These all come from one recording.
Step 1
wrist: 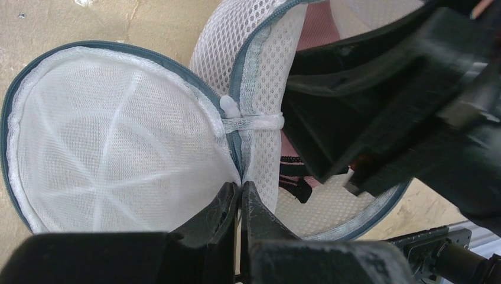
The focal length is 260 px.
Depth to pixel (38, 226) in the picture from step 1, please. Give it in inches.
around 6.6 inches
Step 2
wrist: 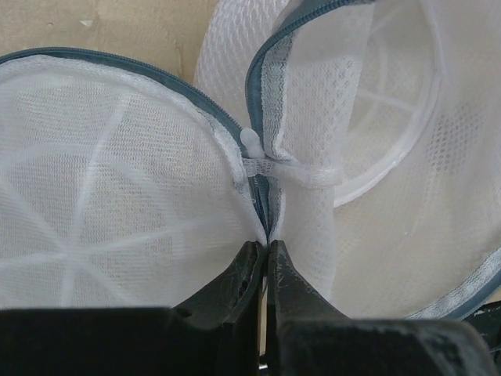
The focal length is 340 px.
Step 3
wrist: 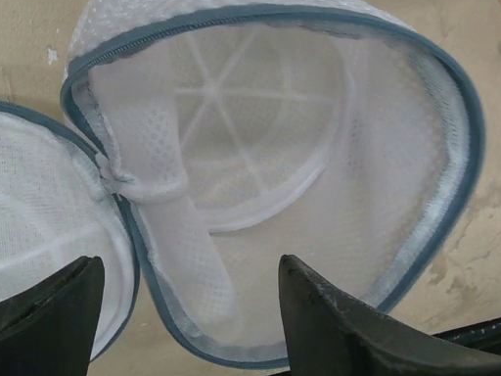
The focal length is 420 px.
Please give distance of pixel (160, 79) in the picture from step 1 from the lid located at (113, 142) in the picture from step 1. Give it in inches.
around 1.8 inches
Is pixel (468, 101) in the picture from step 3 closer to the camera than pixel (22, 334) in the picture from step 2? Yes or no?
no
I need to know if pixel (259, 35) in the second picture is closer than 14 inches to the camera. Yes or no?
yes
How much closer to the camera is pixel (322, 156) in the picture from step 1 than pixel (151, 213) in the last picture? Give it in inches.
1.5 inches
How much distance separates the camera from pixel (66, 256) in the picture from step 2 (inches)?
around 6.7 inches
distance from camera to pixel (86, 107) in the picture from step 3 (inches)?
around 6.0 inches
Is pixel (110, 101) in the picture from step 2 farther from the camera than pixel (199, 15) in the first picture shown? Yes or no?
no
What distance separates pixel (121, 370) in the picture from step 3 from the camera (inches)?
around 10.4 inches
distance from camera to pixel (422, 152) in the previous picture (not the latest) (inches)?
around 8.5 inches
